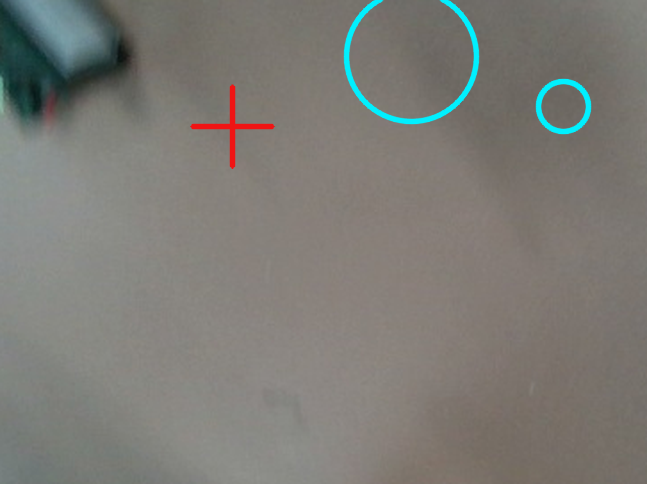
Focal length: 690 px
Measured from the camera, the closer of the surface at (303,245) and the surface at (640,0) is the surface at (640,0).
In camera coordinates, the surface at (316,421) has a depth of 323 mm.
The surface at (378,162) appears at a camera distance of 251 mm.
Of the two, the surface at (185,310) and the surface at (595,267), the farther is the surface at (185,310).
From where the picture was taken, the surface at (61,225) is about 346 mm away.
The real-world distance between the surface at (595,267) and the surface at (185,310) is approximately 189 mm.
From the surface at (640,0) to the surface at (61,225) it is 268 mm.
